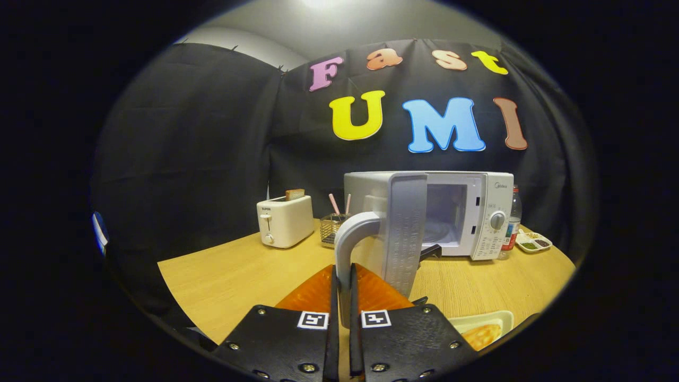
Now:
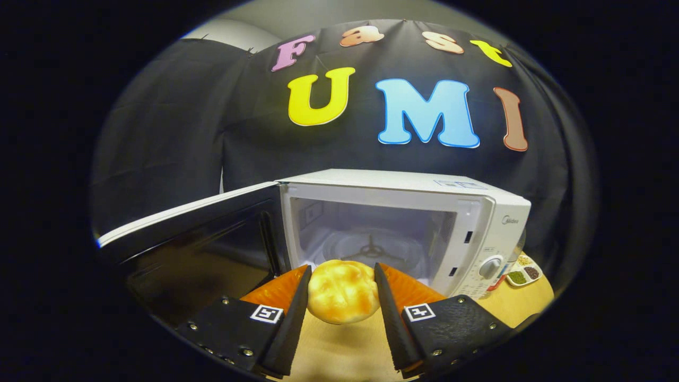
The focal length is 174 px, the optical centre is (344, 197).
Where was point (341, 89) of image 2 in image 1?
[376, 110]
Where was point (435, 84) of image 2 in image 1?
[448, 101]
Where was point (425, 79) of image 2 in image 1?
[439, 98]
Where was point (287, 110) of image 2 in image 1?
[332, 126]
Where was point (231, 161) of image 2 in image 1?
[278, 170]
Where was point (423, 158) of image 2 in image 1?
[444, 162]
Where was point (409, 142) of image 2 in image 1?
[432, 150]
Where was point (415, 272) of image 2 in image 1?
[446, 239]
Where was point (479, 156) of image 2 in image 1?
[487, 157]
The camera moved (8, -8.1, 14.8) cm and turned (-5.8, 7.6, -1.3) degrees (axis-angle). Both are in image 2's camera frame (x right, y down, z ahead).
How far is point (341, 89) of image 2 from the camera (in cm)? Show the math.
In image 1: (376, 110)
Lens distortion: too large to triangulate
Estimated depth ≈ 54.6 cm
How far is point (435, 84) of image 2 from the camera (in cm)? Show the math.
In image 1: (448, 101)
Lens distortion: too large to triangulate
Estimated depth ≈ 41.3 cm
